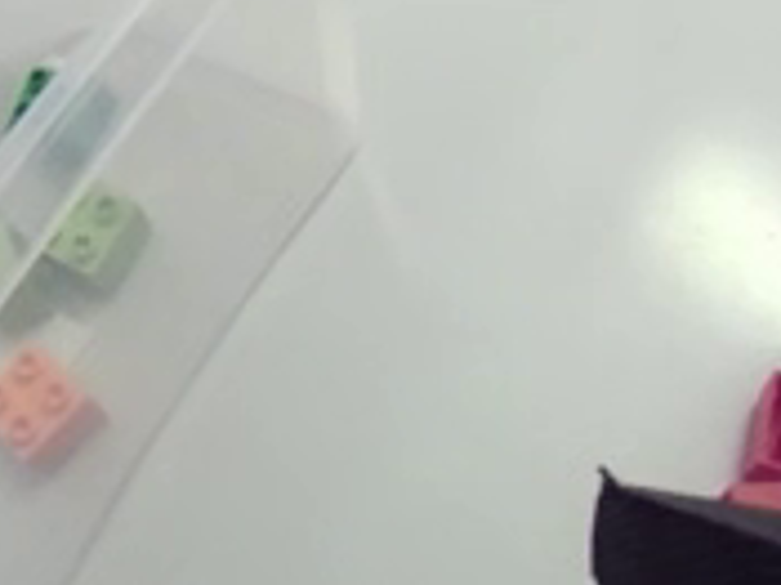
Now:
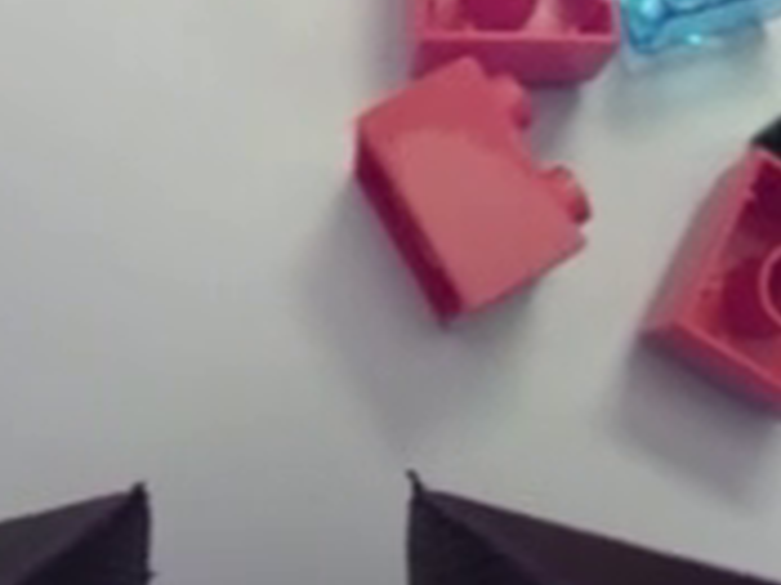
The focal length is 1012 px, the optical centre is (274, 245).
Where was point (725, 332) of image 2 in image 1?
out of view
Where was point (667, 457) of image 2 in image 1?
out of view
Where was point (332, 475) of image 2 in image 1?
out of view
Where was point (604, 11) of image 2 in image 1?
out of view
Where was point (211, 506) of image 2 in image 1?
out of view
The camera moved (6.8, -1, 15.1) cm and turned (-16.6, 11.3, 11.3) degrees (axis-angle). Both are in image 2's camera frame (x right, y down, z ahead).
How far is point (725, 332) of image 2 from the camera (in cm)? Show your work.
Match in image 1: out of view, so can't triangulate
Estimated depth ≈ 14.8 cm
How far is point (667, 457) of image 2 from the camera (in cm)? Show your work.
Match in image 1: out of view, so can't triangulate
Estimated depth ≈ 15.8 cm
